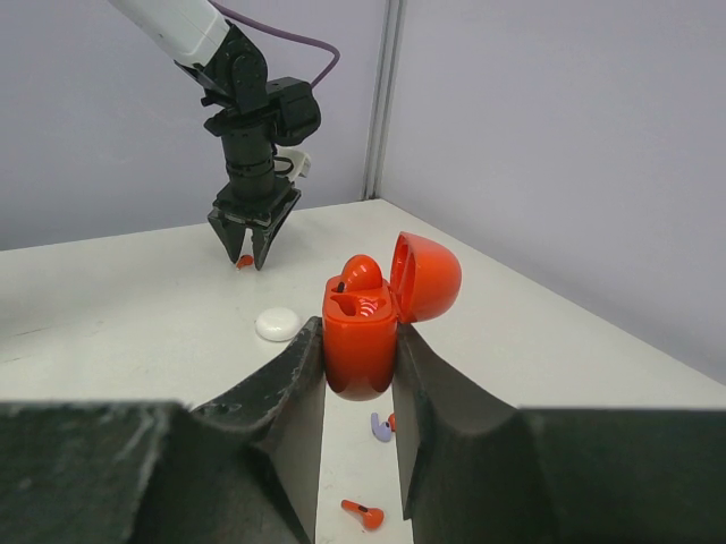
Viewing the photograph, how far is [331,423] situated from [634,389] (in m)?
0.348

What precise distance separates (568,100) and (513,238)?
22.6 cm

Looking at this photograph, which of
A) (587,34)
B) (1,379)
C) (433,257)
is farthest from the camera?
(587,34)

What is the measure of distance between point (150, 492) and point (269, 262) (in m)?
0.622

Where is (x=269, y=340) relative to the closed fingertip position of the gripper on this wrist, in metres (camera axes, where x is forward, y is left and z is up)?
(0.334, 0.103, -0.054)

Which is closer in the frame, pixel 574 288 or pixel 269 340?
pixel 269 340

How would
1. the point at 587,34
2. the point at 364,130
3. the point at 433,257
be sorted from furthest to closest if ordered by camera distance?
1. the point at 364,130
2. the point at 587,34
3. the point at 433,257

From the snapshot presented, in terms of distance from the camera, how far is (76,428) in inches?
1.29

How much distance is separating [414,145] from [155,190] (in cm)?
48.9

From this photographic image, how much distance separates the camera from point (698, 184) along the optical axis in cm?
52.3

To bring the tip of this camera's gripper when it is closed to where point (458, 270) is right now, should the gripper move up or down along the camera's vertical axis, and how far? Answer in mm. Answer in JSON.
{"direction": "up", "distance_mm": 19}

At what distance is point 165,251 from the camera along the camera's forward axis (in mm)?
630

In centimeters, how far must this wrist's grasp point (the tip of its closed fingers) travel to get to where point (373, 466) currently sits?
25.3

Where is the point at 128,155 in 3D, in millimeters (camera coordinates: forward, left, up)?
(692, 373, 189)

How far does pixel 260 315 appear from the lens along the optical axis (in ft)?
1.631

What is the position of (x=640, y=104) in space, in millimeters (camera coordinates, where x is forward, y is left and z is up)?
(555, -350, 216)

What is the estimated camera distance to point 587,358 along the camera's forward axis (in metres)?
0.532

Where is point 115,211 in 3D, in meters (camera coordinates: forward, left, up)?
(0.718, 0.409, 0.105)

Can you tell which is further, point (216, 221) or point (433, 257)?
point (216, 221)

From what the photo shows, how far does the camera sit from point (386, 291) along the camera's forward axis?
132mm

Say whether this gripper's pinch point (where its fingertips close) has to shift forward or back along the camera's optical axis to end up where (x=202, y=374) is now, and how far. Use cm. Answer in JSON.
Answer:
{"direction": "forward", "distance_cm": 27.8}

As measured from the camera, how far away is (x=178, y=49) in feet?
1.341

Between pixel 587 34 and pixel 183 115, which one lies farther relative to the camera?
pixel 183 115

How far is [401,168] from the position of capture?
927mm

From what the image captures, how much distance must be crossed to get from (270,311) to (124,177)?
1.302 feet

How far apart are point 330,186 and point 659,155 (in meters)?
0.605

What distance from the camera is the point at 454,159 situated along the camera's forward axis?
0.809 meters
